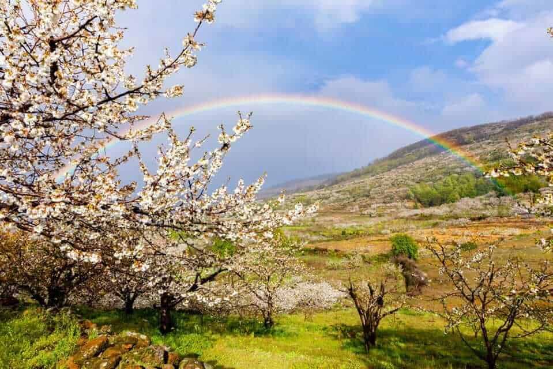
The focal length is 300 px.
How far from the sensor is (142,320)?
1717 centimetres

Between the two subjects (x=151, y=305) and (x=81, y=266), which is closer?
(x=81, y=266)

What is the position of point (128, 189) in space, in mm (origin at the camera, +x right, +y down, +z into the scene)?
(-4035, 133, 8250)

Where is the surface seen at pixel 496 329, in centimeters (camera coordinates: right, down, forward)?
(1313, 865, 1806)

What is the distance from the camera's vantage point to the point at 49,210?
15.8 ft

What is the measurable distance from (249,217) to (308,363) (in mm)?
8075

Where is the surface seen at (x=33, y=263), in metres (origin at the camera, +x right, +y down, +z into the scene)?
(-12.02, 3.93, 15.01)

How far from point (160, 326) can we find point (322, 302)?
16.1 meters

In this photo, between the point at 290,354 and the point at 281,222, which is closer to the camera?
the point at 281,222

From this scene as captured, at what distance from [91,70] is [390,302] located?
24.9 meters

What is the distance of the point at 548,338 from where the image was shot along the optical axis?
15.9m

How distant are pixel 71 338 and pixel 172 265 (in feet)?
18.2

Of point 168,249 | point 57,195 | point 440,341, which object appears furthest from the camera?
point 440,341

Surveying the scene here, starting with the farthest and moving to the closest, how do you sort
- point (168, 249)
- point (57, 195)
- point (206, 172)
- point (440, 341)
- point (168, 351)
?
point (440, 341) → point (168, 249) → point (168, 351) → point (206, 172) → point (57, 195)

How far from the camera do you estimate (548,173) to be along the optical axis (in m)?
5.69

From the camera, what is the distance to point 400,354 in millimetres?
14273

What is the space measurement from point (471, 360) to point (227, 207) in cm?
1322

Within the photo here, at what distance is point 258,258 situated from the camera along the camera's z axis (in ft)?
65.1

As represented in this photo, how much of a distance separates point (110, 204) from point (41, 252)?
13441 mm

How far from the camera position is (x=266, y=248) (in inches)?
548

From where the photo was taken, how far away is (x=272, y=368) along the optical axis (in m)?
11.8

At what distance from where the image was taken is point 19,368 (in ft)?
25.0

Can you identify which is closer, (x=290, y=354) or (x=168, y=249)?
(x=168, y=249)
